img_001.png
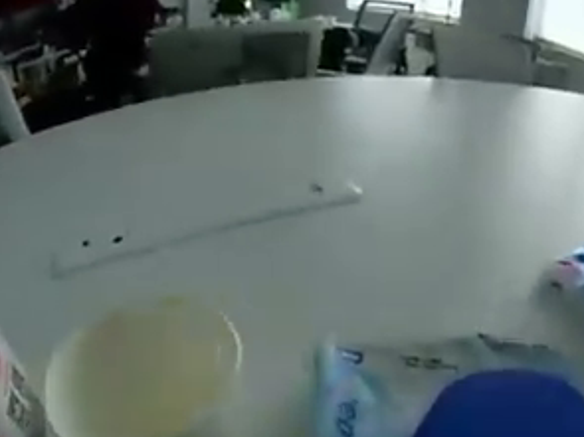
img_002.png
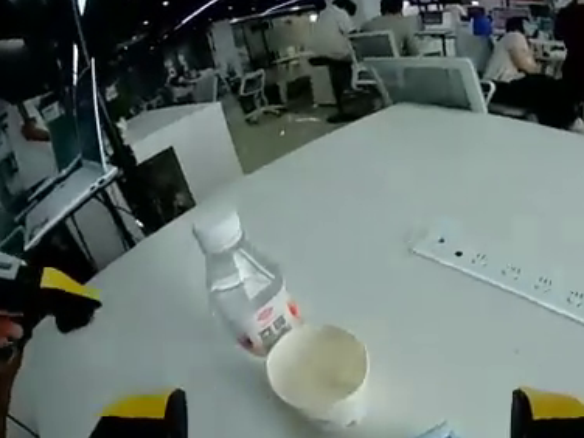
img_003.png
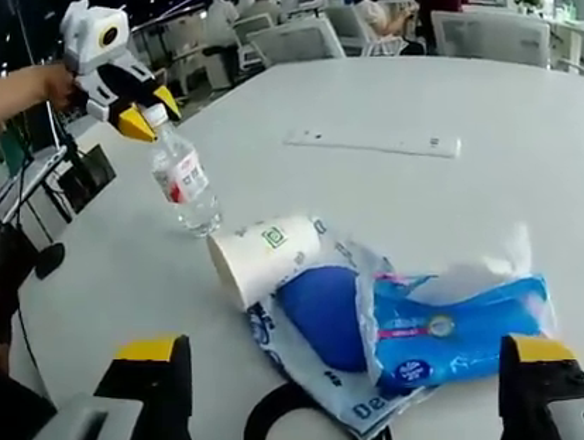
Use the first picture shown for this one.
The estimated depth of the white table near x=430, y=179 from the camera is 398 mm.
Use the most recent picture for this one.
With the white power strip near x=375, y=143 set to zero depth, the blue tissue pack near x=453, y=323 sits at -282 mm.
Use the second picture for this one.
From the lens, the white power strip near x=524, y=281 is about 300 mm away.
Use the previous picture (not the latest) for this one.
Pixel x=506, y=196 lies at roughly 440 mm from the camera.
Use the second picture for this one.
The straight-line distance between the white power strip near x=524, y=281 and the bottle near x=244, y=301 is 305 mm.
